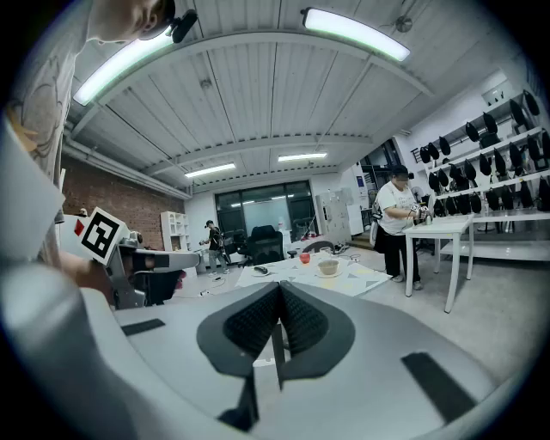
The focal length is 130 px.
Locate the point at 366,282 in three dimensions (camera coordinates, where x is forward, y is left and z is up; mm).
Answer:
(460, -377, -275)

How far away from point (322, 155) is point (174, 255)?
3.431 meters

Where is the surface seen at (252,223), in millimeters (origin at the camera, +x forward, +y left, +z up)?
(4485, 910, -174)

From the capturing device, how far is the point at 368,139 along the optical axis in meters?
2.745

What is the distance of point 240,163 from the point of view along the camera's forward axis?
336.4cm

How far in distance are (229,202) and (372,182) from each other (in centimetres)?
600.2

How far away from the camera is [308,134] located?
2.568 m

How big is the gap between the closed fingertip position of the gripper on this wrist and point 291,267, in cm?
84.0

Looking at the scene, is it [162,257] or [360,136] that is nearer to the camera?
[162,257]

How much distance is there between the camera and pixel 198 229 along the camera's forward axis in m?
4.006

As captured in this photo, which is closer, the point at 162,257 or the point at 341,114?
the point at 162,257

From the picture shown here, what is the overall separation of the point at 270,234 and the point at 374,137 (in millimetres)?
3627

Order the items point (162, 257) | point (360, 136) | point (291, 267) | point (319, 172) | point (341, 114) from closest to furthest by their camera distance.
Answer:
point (162, 257)
point (291, 267)
point (341, 114)
point (360, 136)
point (319, 172)

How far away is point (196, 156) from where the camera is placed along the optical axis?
92.39 inches

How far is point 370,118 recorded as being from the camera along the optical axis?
2026 millimetres

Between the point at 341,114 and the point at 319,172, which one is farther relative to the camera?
the point at 319,172

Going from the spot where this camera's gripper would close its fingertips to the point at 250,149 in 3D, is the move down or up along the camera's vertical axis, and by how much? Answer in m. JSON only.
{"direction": "up", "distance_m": 1.492}

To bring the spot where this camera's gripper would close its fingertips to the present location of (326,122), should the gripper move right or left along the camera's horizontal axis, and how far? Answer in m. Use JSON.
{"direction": "right", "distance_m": 0.978}

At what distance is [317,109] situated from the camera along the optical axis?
185.3 centimetres

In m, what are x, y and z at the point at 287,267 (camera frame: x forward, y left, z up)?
(0.899, -0.066, -0.358)

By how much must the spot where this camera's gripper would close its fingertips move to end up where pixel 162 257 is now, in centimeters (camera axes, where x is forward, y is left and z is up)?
(3.9, 15.8, -0.3)

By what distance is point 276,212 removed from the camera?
4595 millimetres

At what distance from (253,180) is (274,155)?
1282 mm

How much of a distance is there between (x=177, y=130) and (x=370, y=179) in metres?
6.661

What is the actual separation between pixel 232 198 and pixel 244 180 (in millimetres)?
762

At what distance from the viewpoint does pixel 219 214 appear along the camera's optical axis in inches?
172.23

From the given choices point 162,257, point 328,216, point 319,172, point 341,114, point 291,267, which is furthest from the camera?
point 319,172
